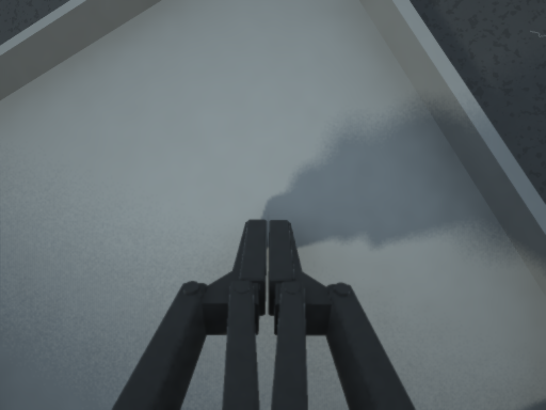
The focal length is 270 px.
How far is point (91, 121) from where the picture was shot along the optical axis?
150mm

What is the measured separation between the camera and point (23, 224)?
150mm

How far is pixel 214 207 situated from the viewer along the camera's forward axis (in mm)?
133

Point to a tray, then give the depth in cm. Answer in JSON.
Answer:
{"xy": [236, 140], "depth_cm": 13.5}

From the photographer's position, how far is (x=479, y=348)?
110 millimetres

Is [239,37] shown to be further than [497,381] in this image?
Yes

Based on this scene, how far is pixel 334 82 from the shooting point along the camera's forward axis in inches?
5.11

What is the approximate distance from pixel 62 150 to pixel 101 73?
0.049 metres

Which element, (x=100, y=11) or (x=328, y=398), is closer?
(x=328, y=398)

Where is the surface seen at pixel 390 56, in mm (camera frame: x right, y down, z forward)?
(56, -70, 127)

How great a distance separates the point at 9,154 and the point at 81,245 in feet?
0.241

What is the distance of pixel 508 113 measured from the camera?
0.119 m

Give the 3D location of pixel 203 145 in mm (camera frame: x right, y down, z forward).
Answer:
(-36, -30, 138)

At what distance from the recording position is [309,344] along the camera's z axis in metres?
0.120

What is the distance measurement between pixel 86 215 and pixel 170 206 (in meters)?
0.048

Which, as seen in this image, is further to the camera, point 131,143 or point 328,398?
point 131,143

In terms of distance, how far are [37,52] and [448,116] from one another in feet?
0.684

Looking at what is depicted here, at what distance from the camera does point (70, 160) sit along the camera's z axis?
0.149 m
